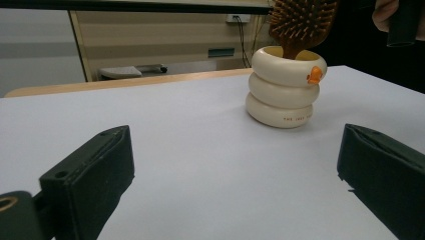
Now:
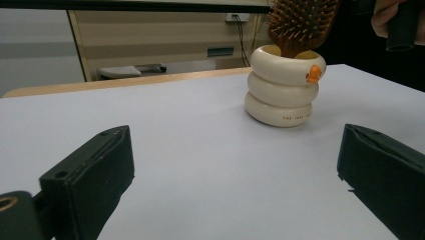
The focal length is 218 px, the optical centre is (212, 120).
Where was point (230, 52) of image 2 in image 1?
[230, 53]
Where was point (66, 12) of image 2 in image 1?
[67, 12]
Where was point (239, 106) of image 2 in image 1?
[239, 107]
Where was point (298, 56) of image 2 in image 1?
[298, 57]
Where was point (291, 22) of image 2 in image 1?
[291, 21]
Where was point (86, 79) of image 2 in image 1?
[87, 79]
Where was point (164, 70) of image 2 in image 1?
[165, 71]
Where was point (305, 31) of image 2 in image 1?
[306, 29]
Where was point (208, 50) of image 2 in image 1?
[209, 51]
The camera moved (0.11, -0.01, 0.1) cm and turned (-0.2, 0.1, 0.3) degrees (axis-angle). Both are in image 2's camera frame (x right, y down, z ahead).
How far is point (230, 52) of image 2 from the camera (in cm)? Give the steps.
In image 1: (230, 53)
Lens distortion: small
With the camera's turn undone = (230, 53) rotated by (0.2, -0.1, -0.3) degrees = (229, 52)
Disparity in x = 229 - 230 = -1 px, too small to triangulate
Estimated depth ≈ 161.5 cm
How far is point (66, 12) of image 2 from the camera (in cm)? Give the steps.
In image 1: (67, 12)
Lens distortion: small
With the camera's turn undone = (67, 12) rotated by (0.2, -0.1, -0.3) degrees = (66, 12)
Disparity in x = 66 - 66 = 0 px, too small to triangulate
Estimated depth ≈ 109.7 cm
